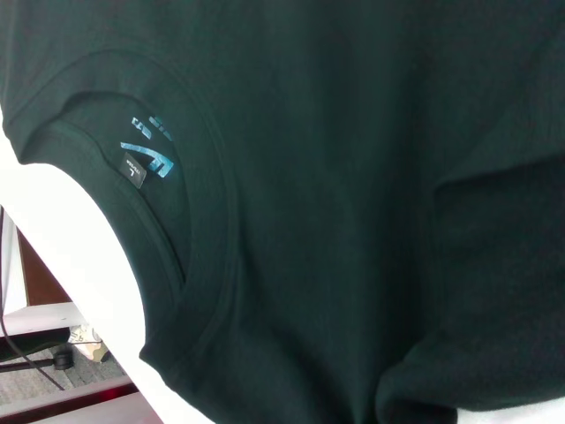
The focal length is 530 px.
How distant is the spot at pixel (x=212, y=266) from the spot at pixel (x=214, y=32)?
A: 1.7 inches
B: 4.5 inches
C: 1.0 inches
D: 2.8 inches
B
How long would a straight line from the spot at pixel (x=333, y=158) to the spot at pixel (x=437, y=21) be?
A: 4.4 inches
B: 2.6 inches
B
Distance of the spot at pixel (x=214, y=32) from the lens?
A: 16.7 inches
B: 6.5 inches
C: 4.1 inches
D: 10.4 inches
D
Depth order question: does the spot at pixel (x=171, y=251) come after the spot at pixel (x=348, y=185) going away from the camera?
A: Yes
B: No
A
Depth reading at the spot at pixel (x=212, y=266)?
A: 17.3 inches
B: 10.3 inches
B
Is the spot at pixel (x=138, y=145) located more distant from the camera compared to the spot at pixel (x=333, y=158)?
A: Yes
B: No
A
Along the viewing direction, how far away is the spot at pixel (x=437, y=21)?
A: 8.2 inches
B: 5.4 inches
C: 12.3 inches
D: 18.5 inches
A
